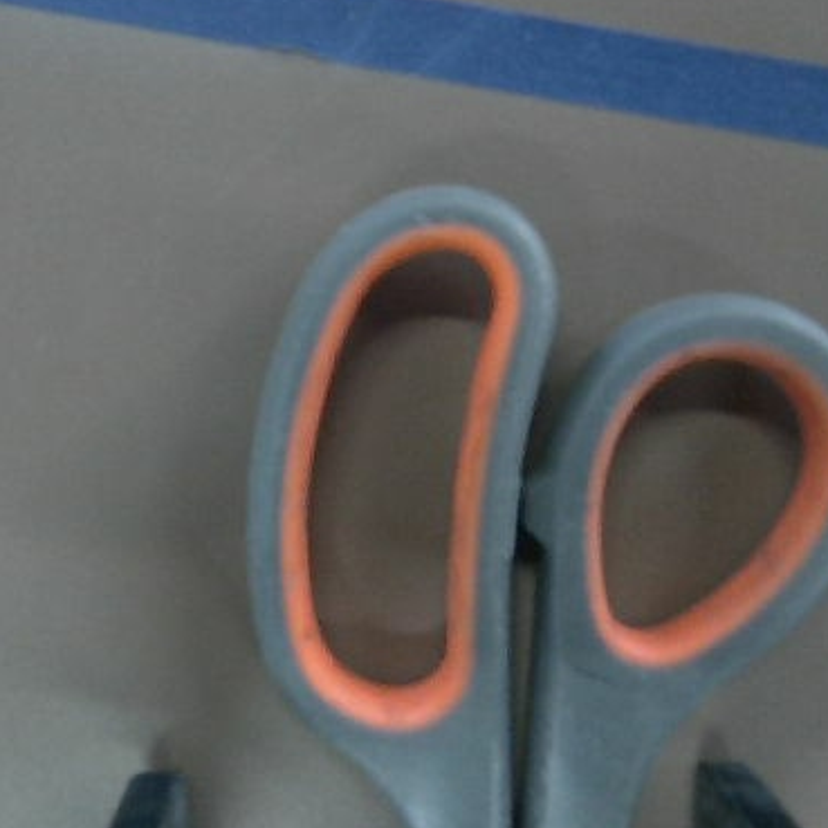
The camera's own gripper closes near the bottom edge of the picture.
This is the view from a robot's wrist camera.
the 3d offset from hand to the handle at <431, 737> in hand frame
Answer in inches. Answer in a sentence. It needs 0.1 in to the left, 0.8 in up and 0.8 in back.
